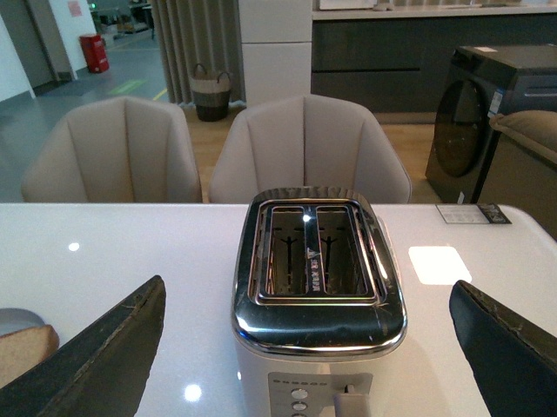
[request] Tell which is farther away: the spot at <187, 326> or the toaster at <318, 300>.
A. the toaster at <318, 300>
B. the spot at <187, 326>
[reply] B.
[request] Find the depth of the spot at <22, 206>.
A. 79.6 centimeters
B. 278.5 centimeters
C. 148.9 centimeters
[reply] A.
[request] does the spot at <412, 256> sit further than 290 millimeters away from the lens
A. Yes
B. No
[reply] A.
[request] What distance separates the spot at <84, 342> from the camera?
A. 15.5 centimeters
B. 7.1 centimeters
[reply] B.
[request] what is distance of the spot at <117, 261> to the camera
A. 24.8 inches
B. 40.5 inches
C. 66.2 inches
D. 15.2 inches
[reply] A.
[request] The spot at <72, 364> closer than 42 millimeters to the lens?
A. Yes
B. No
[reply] B.
